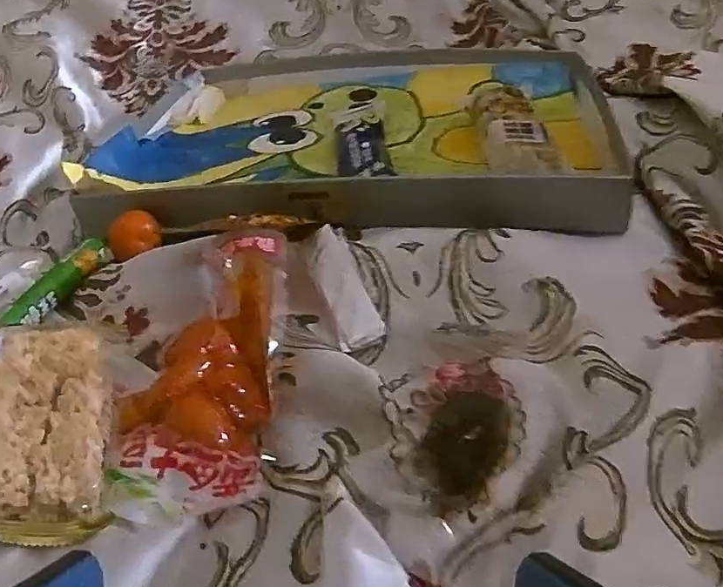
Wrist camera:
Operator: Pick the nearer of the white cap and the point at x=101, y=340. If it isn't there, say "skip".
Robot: skip
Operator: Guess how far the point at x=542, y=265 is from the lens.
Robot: Approximately 0.325 meters.
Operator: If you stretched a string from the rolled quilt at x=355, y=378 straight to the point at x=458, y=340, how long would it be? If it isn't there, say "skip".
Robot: skip
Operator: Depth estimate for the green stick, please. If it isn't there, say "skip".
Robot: Approximately 0.335 meters.
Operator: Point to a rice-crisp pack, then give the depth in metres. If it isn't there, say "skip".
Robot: x=23, y=437, 0.235 meters
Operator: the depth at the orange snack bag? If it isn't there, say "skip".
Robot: Approximately 0.265 meters.
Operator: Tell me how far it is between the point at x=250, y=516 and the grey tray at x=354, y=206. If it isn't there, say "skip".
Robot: Approximately 0.192 meters.
